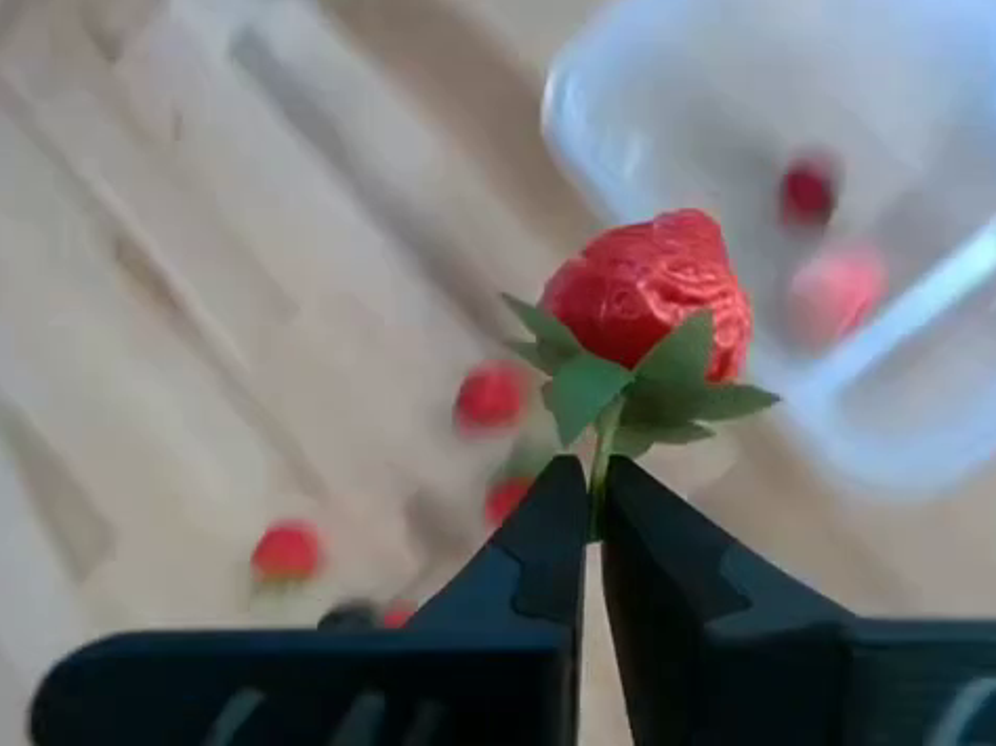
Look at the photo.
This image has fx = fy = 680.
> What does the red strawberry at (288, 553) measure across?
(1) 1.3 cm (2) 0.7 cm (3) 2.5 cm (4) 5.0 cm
(3)
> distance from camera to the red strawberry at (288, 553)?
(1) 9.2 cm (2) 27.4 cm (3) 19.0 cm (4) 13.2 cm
(2)
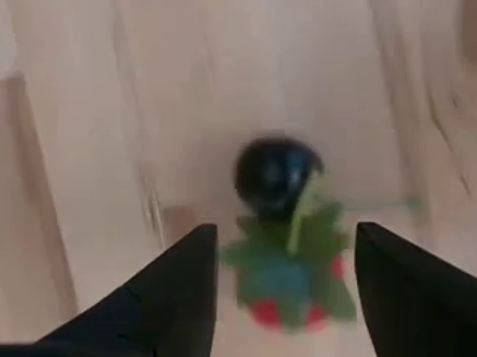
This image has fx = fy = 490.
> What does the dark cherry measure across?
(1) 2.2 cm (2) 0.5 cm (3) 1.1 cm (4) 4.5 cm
(1)
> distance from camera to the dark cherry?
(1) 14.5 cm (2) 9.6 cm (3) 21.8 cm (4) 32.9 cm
(1)
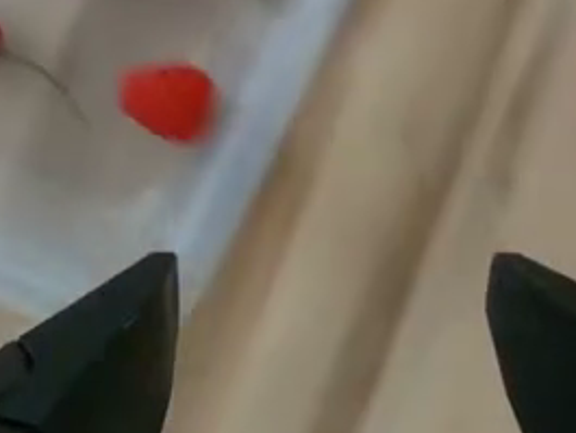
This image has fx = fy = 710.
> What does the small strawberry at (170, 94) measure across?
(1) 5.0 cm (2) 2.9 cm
(2)
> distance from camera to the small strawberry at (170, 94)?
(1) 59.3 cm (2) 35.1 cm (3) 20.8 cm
(3)
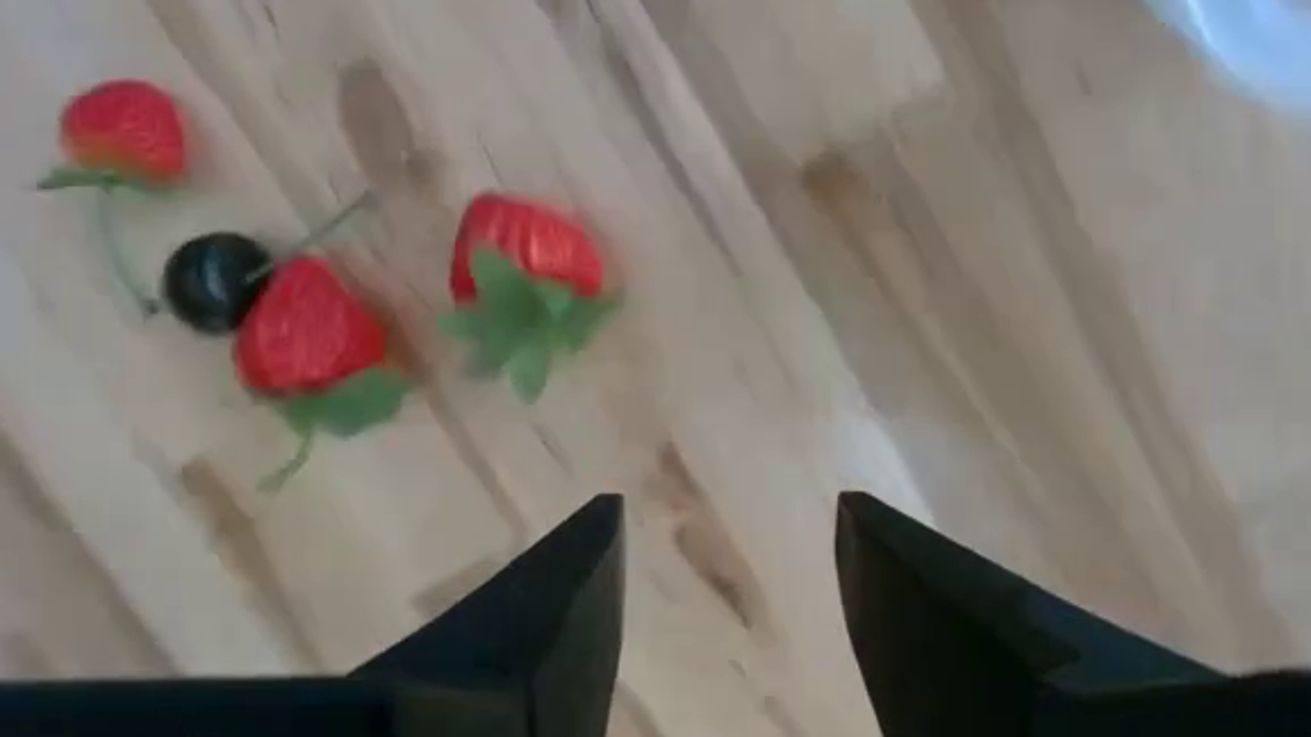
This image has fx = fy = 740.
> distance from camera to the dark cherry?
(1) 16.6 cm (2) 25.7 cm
(1)
